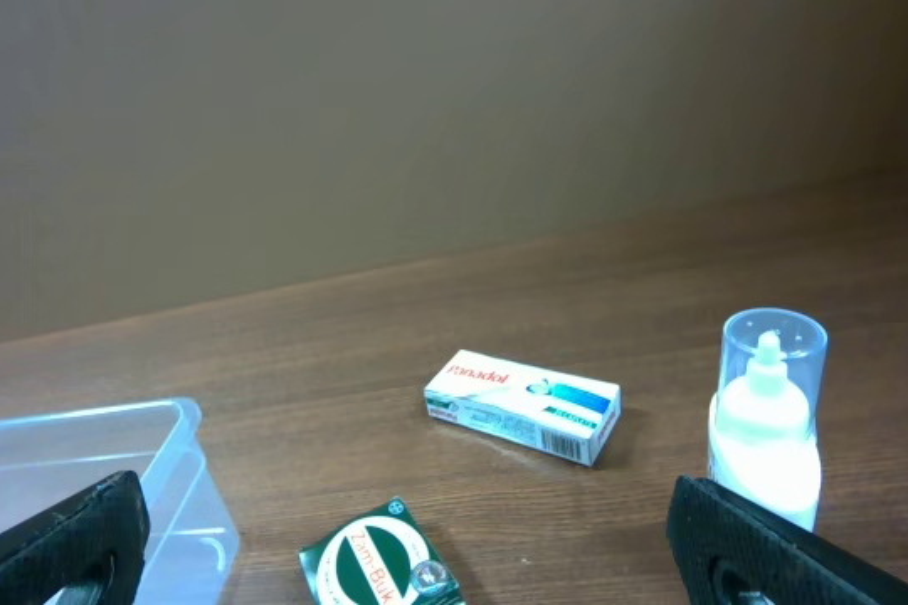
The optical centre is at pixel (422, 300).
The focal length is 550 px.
- What would the camera-frame (x right, y down, z forward) coordinates of the small white bottle be, in centimeters, if you shifted the origin to the gripper's fingertips?
= [11.3, 0.5, 8.6]
